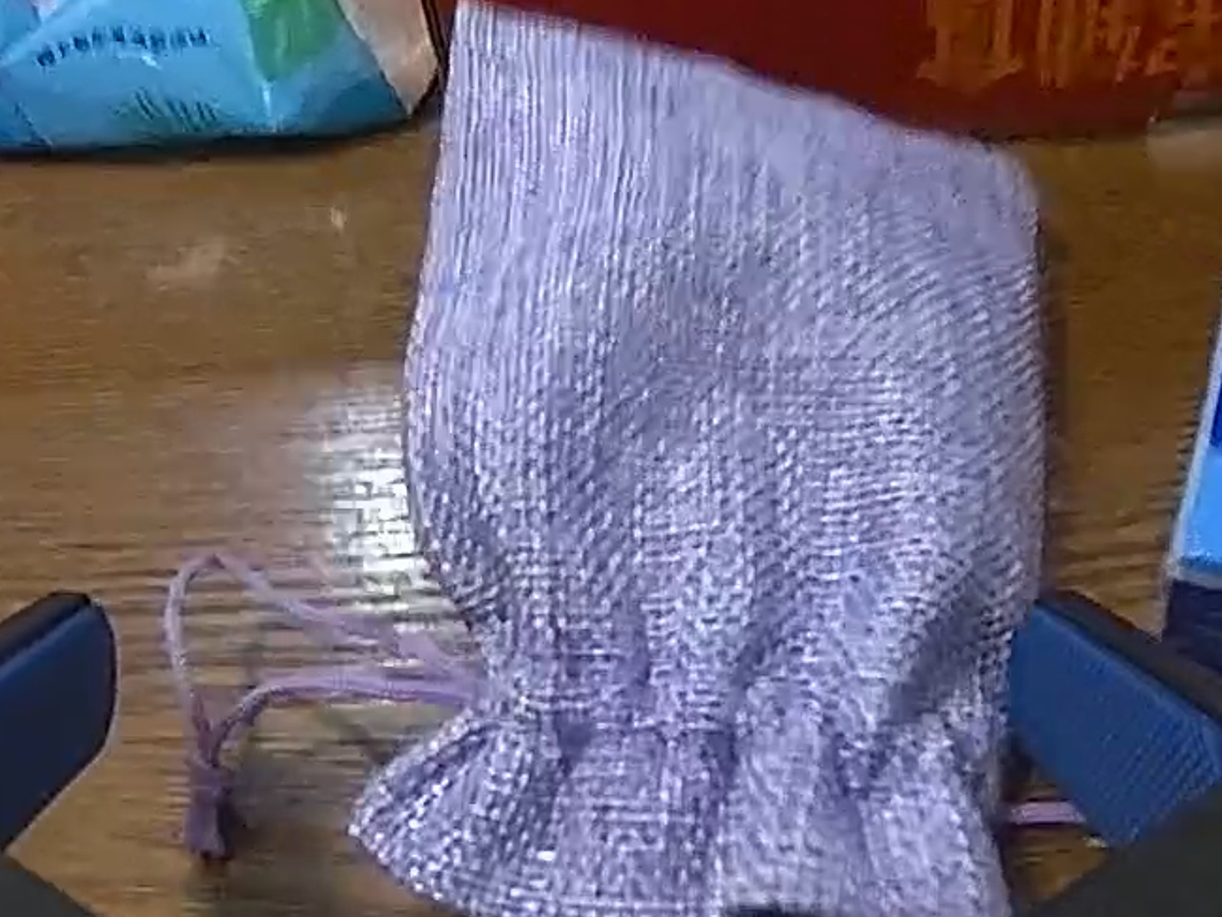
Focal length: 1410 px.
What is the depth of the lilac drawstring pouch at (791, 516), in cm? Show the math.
Real size ≈ 7.5 cm
Opposite edges: (405, 471), (1043, 546)
Apparent size = sqrt((1043 - 405)^2 + (546 - 471)^2) = 642 px
Distance from the camera = focal length * real size / apparent size = 1410 * 7.5 / 642 = 16.5 cm
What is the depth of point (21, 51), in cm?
28.5
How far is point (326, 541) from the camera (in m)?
0.20
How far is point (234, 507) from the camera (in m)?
0.21
